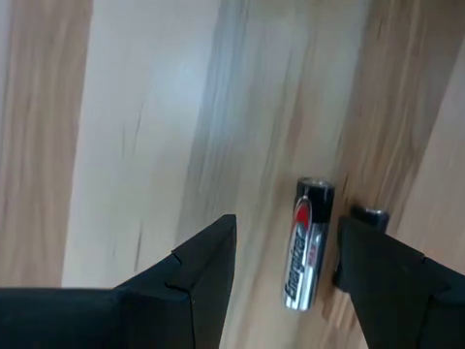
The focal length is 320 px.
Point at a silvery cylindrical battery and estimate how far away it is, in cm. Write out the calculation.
Pixel: (314, 189)
Opposite edges: (298, 309), (316, 179)
Size in the image = √((316 − 298)² + (309 − 179)²) = 131 px
Physical size ≈ 5.1 cm
Distance = focal length × physical size / size in the image = 320 × 5.1 / 131 = 12.5 cm
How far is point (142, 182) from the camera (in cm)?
12.1
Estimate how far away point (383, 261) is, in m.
0.07
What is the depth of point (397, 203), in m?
0.12
